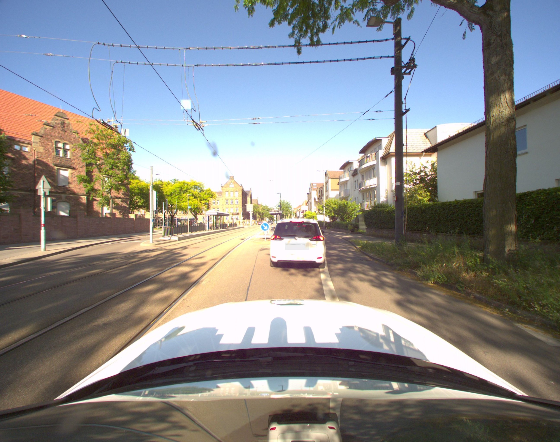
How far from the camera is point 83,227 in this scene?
20.7 meters

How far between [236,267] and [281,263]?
1702mm

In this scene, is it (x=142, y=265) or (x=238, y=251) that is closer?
(x=142, y=265)

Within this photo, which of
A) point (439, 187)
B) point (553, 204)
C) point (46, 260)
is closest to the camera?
point (553, 204)

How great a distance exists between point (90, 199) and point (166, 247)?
1089 inches

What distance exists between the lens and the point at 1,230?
14.0 m

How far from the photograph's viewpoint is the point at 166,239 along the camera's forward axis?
1725cm

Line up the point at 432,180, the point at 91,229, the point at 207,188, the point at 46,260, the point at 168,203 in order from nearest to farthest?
the point at 46,260, the point at 432,180, the point at 91,229, the point at 168,203, the point at 207,188

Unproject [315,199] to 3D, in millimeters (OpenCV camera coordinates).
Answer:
(9772, -6188, 63732)

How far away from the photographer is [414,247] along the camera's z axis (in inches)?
241

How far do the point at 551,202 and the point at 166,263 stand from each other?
42.3 feet

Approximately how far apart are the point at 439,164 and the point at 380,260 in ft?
45.0

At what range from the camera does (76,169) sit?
3186 cm

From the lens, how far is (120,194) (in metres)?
37.5

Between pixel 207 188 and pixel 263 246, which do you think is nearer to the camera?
pixel 263 246

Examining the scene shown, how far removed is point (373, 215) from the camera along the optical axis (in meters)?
17.3

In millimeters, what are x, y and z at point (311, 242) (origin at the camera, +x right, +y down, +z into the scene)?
(825, 663, 6323)

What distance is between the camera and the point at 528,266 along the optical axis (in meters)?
4.36

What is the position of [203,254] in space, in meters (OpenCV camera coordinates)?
(-3.87, 1.64, 10.07)

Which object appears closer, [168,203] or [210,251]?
[210,251]

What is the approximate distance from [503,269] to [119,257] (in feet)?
43.2

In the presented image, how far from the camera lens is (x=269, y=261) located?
7.72m

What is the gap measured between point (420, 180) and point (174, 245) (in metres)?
20.7
